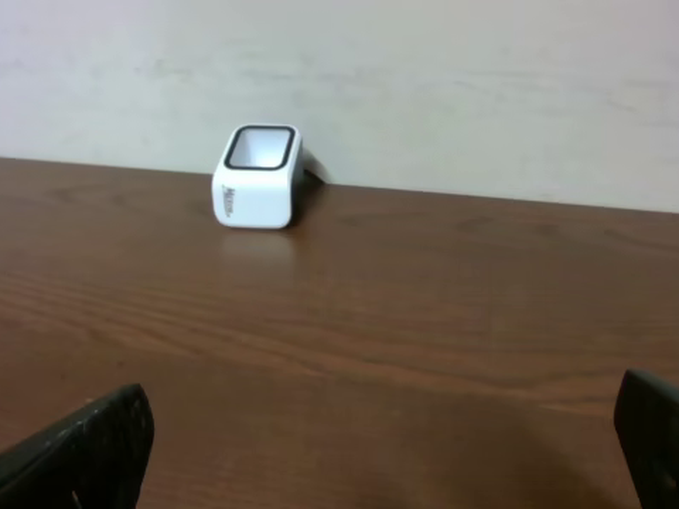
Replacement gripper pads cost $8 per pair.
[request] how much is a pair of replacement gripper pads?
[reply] A pair of replacement gripper pads costs $8.
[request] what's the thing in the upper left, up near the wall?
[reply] white boxy device, maybe a scanner
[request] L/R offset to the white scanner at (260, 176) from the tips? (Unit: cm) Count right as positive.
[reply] -11.9
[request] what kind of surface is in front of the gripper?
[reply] brown wood-grain tabletop
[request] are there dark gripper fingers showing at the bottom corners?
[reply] yes, both sides
